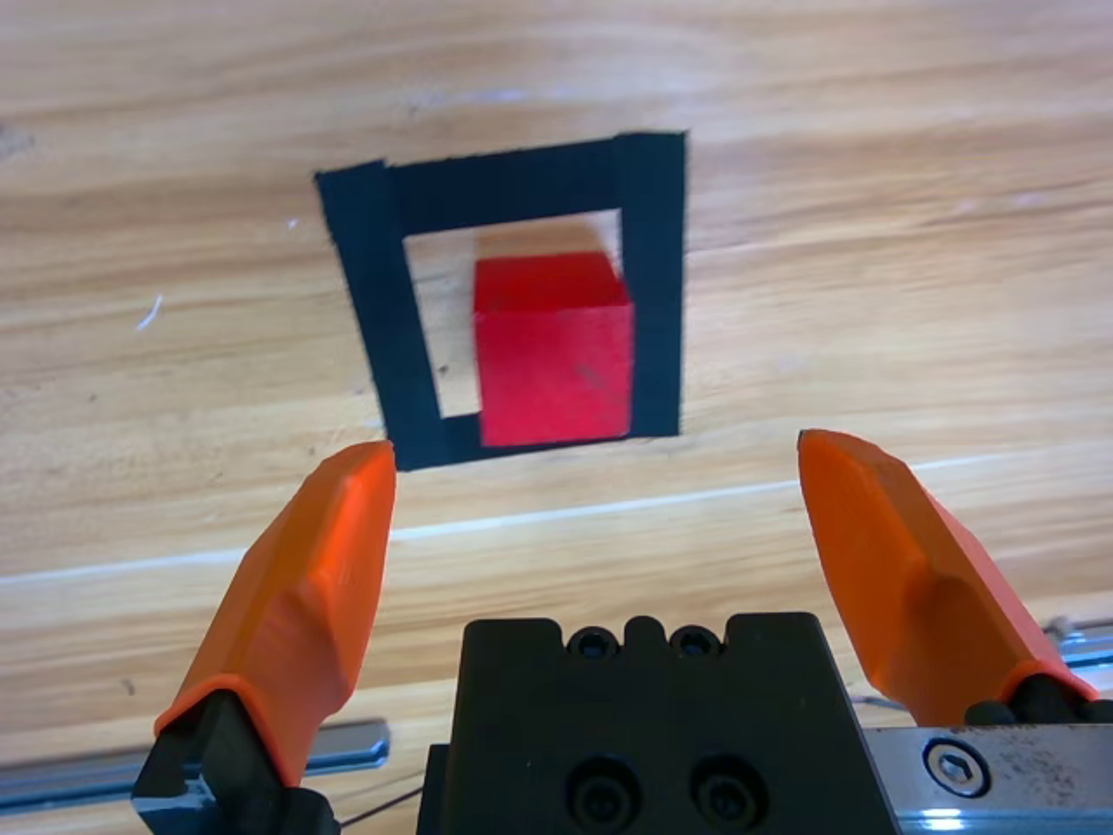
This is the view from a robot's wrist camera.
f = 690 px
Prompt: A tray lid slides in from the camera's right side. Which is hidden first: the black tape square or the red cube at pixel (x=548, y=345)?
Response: The red cube.

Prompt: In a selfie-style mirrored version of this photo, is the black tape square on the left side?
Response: No.

